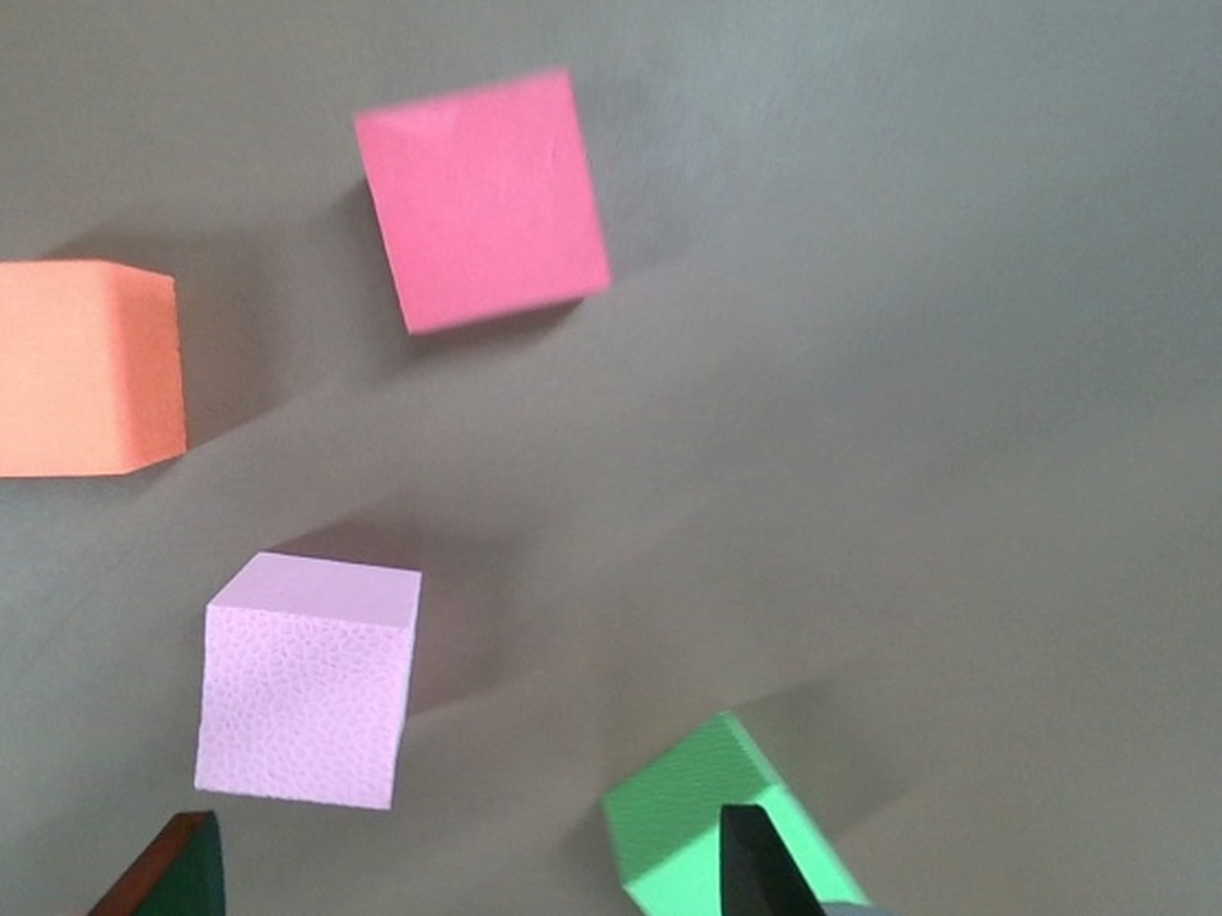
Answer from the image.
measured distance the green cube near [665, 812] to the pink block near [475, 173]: 0.219 metres.
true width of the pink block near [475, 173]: 0.059 metres.
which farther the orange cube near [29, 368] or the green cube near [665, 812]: The green cube.
